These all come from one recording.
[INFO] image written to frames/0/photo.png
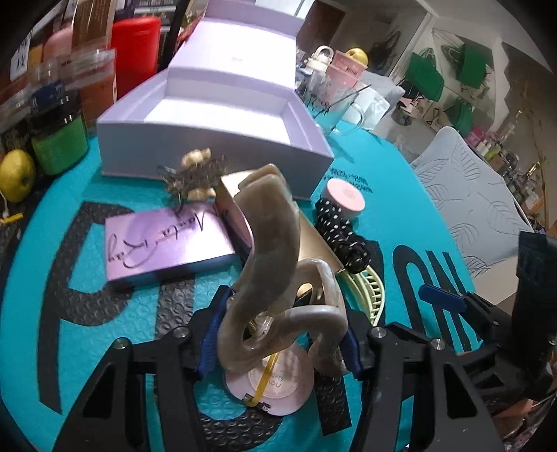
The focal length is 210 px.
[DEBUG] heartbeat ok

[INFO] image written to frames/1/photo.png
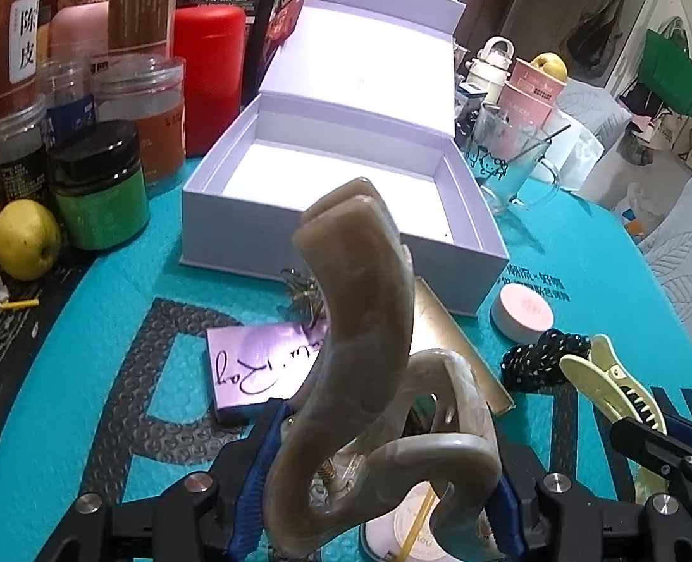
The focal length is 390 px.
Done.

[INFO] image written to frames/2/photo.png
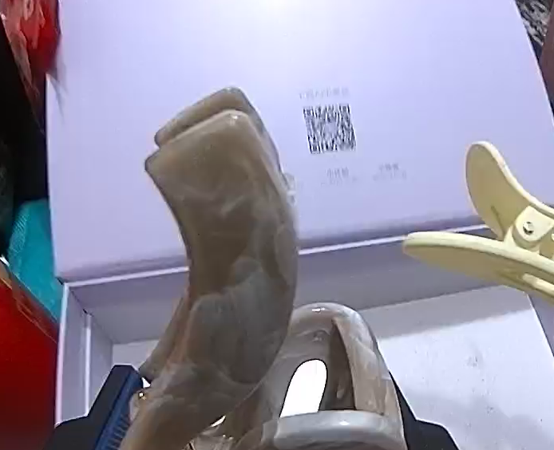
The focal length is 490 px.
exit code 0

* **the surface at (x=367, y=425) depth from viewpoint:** 7.5 cm.
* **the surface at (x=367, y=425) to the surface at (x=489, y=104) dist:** 16.9 cm.
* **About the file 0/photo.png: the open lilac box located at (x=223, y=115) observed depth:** 27.8 cm.
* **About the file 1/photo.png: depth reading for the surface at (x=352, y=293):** 6.2 cm.
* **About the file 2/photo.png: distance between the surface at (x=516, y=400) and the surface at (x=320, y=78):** 16.8 cm.
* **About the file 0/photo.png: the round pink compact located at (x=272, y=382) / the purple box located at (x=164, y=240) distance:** 11.1 cm.
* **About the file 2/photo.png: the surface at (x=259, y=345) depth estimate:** 6.9 cm.
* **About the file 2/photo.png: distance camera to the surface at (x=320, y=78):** 19.1 cm.
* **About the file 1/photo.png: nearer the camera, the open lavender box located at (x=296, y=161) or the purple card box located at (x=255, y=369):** The purple card box.
